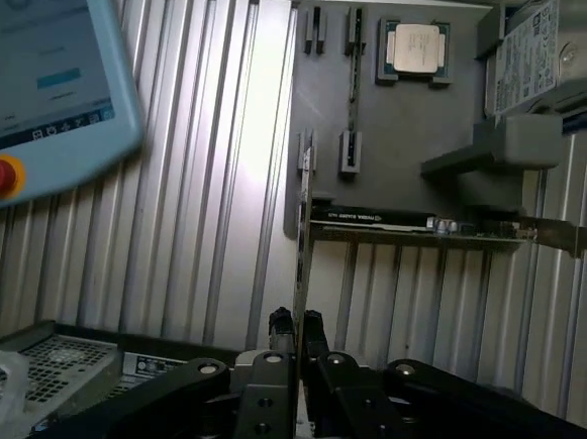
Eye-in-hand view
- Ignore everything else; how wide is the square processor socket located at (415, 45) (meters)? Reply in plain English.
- The real-world width of the square processor socket located at (415, 45) is close to 0.049 meters.
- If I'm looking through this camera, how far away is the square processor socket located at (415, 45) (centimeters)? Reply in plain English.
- The square processor socket located at (415, 45) sits 33.5 centimeters from the camera.
